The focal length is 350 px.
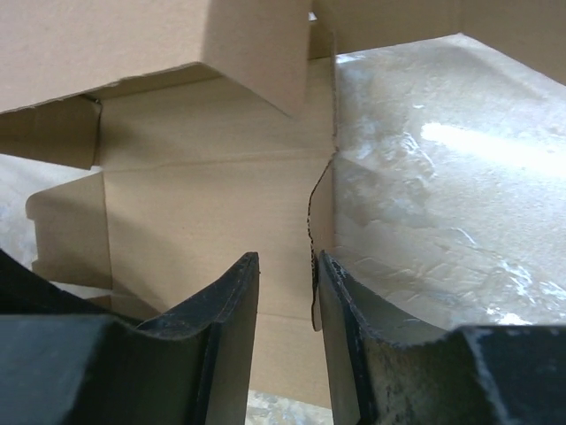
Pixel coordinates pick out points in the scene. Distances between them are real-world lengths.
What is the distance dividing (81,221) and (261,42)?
0.673 ft

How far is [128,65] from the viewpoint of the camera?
0.105 m

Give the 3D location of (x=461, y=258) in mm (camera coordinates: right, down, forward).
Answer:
(81, 19, 165)

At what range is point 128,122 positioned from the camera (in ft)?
0.772

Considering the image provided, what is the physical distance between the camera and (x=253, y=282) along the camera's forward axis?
12.9 cm

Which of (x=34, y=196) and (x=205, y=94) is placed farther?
(x=34, y=196)

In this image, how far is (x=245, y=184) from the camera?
20.6 cm

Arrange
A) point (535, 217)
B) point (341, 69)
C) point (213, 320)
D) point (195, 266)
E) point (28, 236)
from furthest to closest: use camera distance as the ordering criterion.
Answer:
point (28, 236) > point (195, 266) > point (341, 69) > point (535, 217) > point (213, 320)

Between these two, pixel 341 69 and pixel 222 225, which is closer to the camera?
pixel 341 69

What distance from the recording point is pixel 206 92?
21.1cm

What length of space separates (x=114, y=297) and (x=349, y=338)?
0.238m

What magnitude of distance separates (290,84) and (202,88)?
11.8 cm

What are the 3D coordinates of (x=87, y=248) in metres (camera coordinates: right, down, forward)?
(-0.145, 0.022, 0.246)

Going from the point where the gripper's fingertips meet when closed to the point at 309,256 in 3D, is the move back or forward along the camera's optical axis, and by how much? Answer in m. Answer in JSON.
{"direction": "forward", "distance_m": 0.045}

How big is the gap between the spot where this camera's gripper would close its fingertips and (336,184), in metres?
0.057

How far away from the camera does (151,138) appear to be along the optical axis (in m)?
0.229

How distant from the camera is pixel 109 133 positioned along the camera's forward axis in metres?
0.242

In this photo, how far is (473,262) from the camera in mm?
163

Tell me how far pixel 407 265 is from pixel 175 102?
0.170m

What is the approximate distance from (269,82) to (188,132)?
0.127m

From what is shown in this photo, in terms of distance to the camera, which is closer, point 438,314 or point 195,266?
point 438,314

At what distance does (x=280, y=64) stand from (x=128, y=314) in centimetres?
21.9

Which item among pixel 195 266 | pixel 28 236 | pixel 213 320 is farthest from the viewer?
pixel 28 236

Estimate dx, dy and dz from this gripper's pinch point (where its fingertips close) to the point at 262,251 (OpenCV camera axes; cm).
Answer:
(-1.5, 0.2, 5.6)

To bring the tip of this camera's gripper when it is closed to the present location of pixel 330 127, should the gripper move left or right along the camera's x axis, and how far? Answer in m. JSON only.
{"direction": "right", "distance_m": 0.023}

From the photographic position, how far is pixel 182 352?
0.046 m

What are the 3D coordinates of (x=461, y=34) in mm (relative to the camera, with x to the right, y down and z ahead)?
(78, -83, 157)
